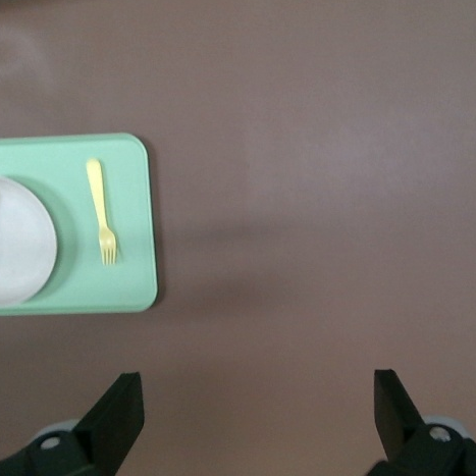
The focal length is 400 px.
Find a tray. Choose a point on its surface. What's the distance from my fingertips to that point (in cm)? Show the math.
Where the fingertips would meet: at (258, 376), depth: about 16.4 cm
Tray: at (135, 241), depth: about 59.4 cm
Forward = object depth - fingertip depth = 59.4 - 16.4 = 43.0 cm
Right of the fingertips: about -21.5 cm
Down from the fingertips: about -4.8 cm
Distance = sqrt(forward^2 + right^2 + down^2) = sqrt(43.0^2 + (-21.5)^2 + (-4.8)^2) = 48.3 cm
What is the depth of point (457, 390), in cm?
60.5
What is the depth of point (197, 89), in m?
0.571
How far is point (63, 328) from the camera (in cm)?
61.5
